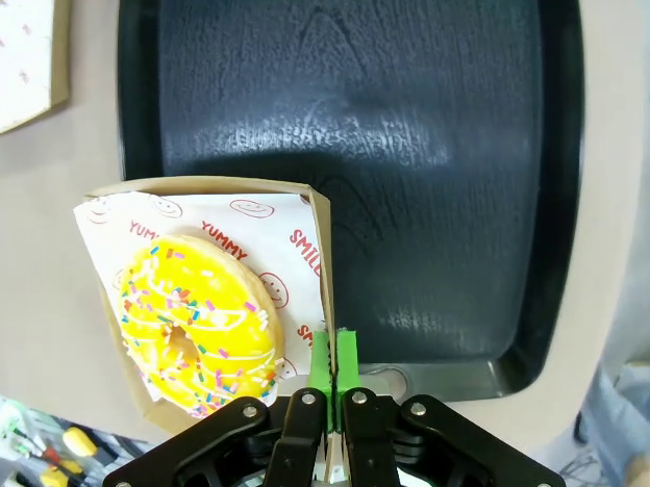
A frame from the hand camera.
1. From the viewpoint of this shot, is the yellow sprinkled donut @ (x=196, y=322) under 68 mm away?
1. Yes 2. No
2. No
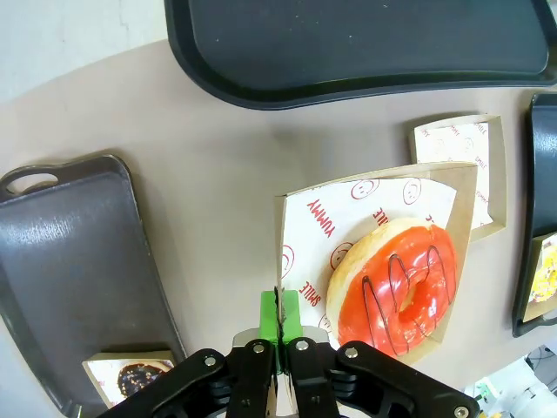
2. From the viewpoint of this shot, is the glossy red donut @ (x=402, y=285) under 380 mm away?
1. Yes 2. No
1. Yes
